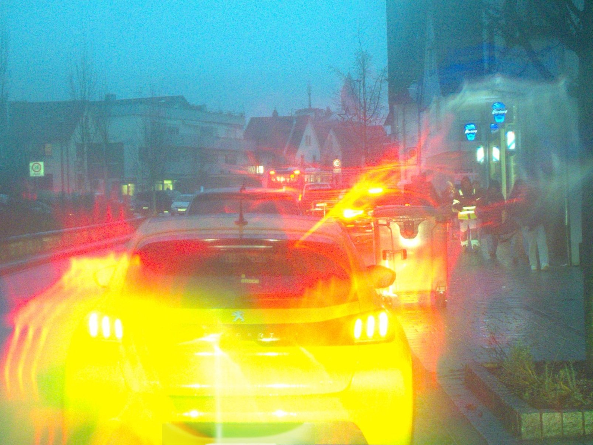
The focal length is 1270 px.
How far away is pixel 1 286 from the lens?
2124cm

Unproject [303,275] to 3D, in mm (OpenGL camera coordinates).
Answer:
(33, -237, -5735)

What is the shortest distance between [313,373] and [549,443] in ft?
8.57

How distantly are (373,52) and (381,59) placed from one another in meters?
0.36

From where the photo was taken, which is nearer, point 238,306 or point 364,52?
point 238,306

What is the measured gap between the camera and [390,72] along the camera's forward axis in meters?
35.7

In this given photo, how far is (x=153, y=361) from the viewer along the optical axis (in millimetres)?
5677

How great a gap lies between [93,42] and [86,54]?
499mm

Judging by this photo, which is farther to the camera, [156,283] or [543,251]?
[543,251]

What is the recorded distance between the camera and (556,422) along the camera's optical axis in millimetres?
7777

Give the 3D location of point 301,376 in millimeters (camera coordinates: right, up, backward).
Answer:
(21, -687, -5695)

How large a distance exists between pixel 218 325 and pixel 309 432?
0.62 m

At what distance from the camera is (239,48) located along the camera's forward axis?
5.71m

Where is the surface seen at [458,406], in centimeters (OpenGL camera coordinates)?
(119, -134, -934)

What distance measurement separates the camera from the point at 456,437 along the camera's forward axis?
8253 millimetres

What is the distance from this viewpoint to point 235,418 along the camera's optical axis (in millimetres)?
5640

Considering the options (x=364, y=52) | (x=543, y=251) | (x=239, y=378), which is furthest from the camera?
(x=364, y=52)

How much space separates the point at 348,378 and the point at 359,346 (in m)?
0.16

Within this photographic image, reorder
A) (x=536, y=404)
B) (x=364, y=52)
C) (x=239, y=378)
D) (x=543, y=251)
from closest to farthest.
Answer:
(x=239, y=378), (x=536, y=404), (x=543, y=251), (x=364, y=52)

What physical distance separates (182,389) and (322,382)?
2.07ft

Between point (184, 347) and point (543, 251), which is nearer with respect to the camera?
point (184, 347)

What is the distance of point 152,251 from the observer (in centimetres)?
620

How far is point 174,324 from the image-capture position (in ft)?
18.7
